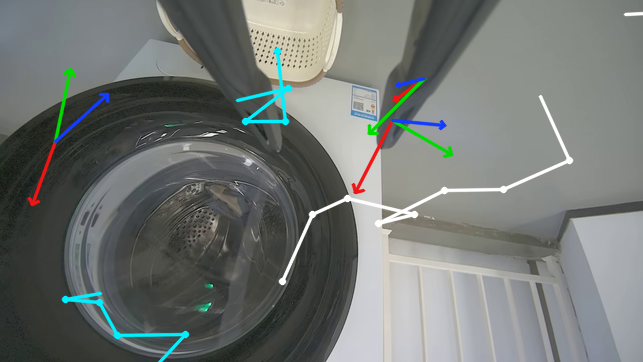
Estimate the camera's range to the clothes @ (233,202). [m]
0.436

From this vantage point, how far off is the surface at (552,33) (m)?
0.456

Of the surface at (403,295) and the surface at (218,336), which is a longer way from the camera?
surface at (403,295)

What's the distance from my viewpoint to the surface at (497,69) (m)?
0.537

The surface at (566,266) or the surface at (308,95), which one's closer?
surface at (308,95)

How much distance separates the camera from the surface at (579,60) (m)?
0.490

